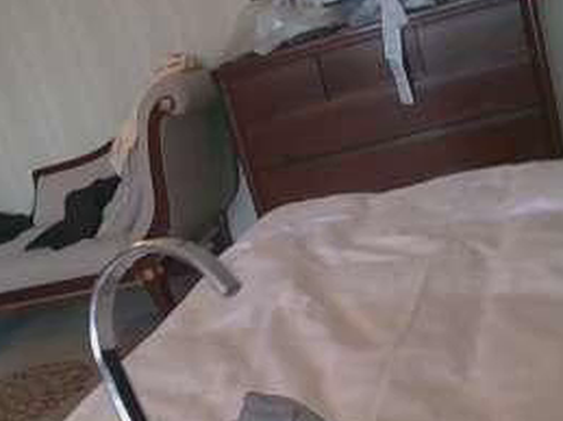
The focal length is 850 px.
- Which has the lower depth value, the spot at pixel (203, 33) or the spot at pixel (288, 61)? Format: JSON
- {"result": "spot at pixel (288, 61)"}
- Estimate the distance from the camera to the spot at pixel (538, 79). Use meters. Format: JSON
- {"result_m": 2.92}
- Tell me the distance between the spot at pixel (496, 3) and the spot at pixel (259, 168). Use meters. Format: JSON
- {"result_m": 1.04}
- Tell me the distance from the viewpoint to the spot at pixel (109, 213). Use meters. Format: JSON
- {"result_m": 3.35}
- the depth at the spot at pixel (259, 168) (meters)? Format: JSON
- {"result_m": 3.30}
